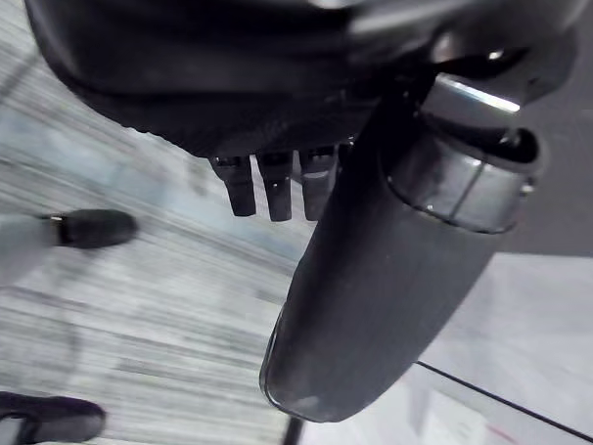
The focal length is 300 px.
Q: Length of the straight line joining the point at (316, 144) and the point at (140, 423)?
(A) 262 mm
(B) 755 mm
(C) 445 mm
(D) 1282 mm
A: (B) 755 mm
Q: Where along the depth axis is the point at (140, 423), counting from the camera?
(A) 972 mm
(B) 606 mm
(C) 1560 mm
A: (B) 606 mm
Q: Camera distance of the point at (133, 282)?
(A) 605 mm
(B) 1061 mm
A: (A) 605 mm
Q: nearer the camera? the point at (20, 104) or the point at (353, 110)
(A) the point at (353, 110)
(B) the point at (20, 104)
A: (A) the point at (353, 110)
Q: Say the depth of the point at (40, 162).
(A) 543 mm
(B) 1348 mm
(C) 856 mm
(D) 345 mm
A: (A) 543 mm
